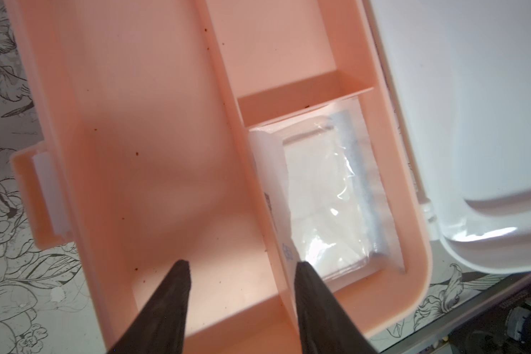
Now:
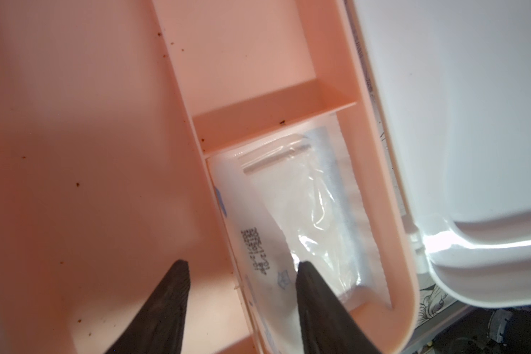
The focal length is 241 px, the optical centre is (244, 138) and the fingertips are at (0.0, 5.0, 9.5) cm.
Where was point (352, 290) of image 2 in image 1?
[370, 257]
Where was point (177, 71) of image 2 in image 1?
[224, 60]
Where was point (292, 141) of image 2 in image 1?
[319, 121]
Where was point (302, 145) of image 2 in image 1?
[327, 125]
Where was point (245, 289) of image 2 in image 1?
[274, 252]
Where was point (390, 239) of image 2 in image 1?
[404, 211]
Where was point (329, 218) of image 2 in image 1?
[350, 191]
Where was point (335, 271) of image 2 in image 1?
[354, 238]
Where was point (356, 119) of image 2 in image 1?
[373, 103]
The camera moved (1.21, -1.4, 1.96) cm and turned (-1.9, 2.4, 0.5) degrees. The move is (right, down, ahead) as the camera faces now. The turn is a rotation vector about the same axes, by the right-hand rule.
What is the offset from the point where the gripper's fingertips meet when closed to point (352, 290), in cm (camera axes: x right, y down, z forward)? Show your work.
Same point in image 1: (370, 257)
Lens distortion: small
With the camera's turn undone = (370, 257) rotated by (1.9, -2.4, -0.5) degrees = (357, 244)
Disparity in y = 244 - 290 = -46 px
Pixels from centre = 244 - 138 = 106 px
Depth = (focal length * move down - pixels from centre * move ahead) / disparity = (241 * (-1.4) - 106 * 1.96) / (-46) = (-337.4 - 207.76) / (-46) = -545.16 / (-46) = 11.9 cm
Right of the camera ~ 5.3 cm
Down from the camera ~ 7.1 cm
Offset = (right, down, depth) - fingertips = (5.3, 7.1, 11.9) - (0.0, 5.0, 9.5) = (5.3, 2.1, 2.4) cm
Is that point where the fingertips would close? no
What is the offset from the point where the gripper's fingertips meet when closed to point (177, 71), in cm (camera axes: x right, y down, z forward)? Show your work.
Same point in image 1: (224, 60)
Lens distortion: small
With the camera's turn undone = (224, 60) rotated by (1.9, -2.4, -0.5) degrees = (213, 51)
Disparity in x = 213 - 177 = 36 px
Pixels from centre = 213 - 244 = -31 px
Depth = (focal length * move right - pixels from centre * move ahead) / disparity = (241 * 1.21 - (-31) * 1.96) / 36 = (291.61 - (-60.76)) / 36 = 352.37 / 36 = 9.8 cm
Right of the camera = (x - centre x) * depth / focal length = (177 - 244) * 9.8 / 241 = -2.7 cm
Down from the camera = (y - centre y) * depth / focal length = (71 - 138) * 9.8 / 241 = -2.7 cm
Offset = (right, down, depth) - fingertips = (-2.7, -2.7, 9.8) - (0.0, 5.0, 9.5) = (-2.7, -7.7, 0.3) cm
Is that point where the fingertips would close? no
